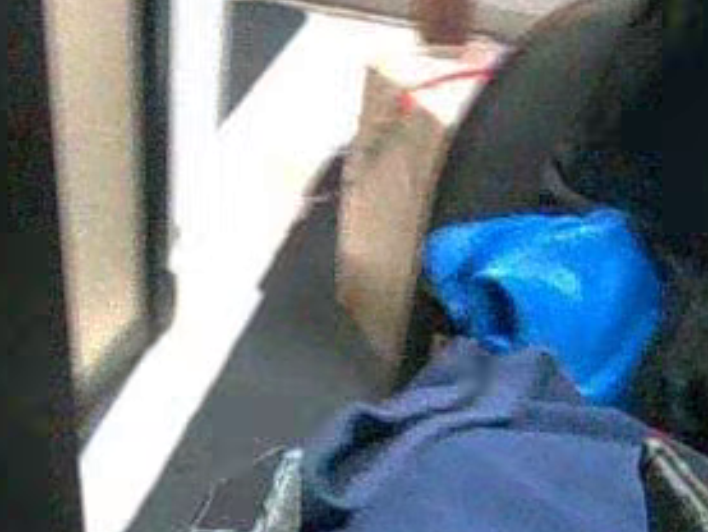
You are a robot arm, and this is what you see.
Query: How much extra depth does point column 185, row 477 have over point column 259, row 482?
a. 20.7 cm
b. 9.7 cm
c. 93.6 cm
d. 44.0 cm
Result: c
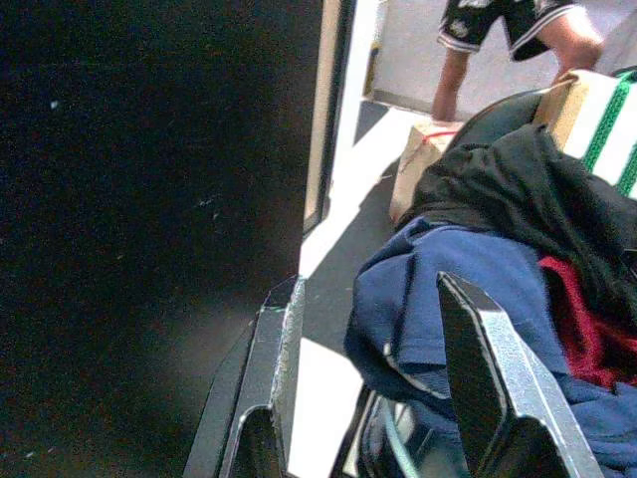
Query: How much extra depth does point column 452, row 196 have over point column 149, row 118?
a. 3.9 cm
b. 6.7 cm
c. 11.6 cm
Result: c
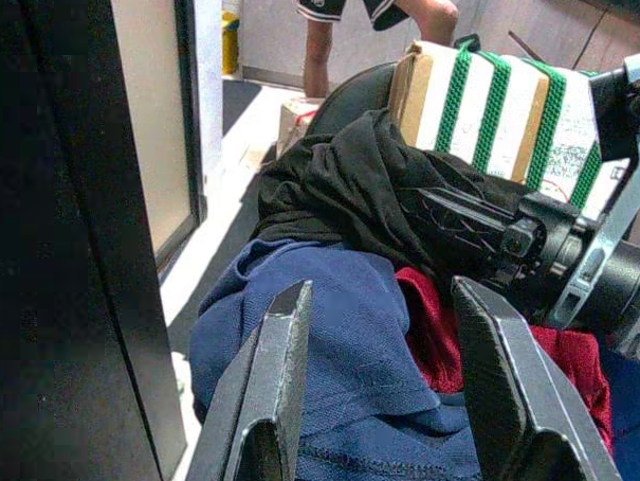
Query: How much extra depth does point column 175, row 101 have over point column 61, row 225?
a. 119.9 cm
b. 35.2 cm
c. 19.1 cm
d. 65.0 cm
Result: d
